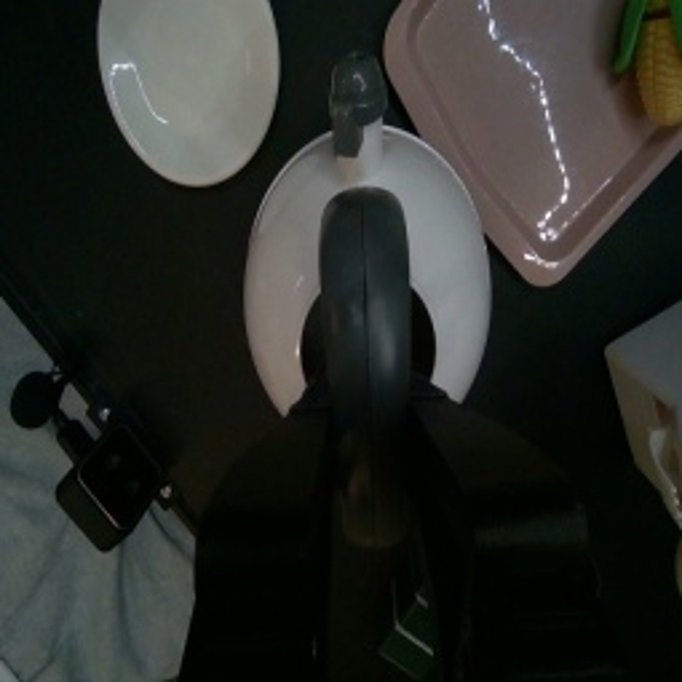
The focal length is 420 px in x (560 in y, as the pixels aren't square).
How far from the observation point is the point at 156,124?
261mm

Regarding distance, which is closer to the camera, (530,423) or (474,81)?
(474,81)

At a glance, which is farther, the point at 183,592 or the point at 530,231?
the point at 183,592

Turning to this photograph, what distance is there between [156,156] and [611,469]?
35.2 centimetres

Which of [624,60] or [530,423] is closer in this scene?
[624,60]

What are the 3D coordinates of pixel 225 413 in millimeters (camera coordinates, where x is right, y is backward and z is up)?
(-83, -303, -39)

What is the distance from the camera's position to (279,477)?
83mm

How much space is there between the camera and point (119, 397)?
0.997 feet

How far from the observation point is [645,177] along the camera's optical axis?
254 millimetres

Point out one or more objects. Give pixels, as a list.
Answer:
- kettle (370, 252)

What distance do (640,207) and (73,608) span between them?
0.477m

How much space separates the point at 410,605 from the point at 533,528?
0.846 ft

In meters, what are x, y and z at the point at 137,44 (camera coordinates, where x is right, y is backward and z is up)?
(-0.124, -0.253, 0.135)

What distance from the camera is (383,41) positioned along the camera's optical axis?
0.250 metres

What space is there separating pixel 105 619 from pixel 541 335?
377 mm

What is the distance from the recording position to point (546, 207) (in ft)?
0.869

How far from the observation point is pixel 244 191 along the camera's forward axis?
27.2 cm

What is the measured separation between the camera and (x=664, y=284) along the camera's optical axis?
274 mm
